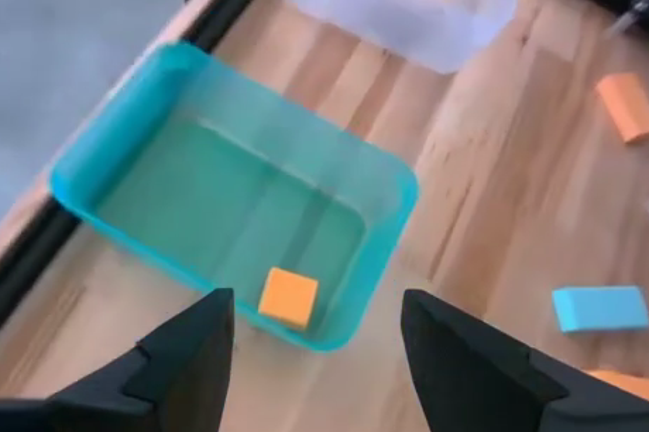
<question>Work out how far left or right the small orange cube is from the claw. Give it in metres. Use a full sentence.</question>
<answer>Laterally, the small orange cube lies away from the gripper tips by 0.008 m left.</answer>
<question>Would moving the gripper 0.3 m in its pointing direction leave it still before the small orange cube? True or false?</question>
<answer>false</answer>
